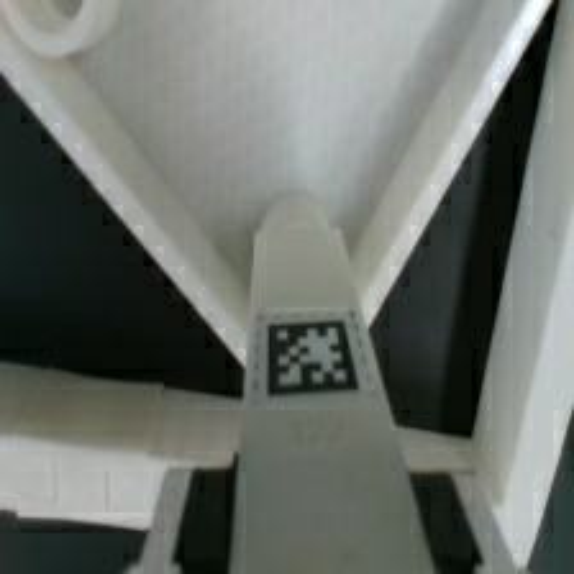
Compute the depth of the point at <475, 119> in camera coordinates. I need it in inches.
About 5.7 in.

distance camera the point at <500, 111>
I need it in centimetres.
About 16.9 cm.

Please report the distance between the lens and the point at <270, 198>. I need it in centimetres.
About 17.0 cm.

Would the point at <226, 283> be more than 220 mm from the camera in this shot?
No.

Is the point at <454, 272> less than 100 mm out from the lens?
No.

